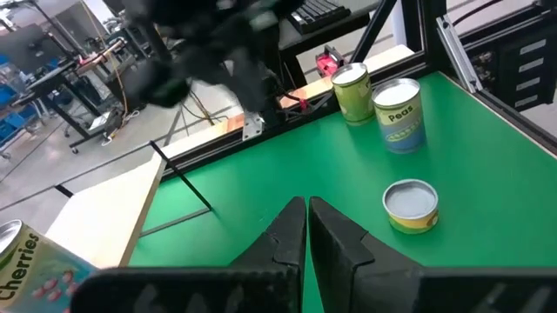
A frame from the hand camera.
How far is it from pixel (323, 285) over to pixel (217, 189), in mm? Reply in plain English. As the crow flies, pixel (323, 285) to pixel (217, 189) is 521mm.
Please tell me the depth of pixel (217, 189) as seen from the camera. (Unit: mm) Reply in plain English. Measured from the camera, pixel (217, 189) is 580mm away.
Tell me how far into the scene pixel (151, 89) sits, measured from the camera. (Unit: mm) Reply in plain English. Looking through the camera, pixel (151, 89) is about 262mm away.
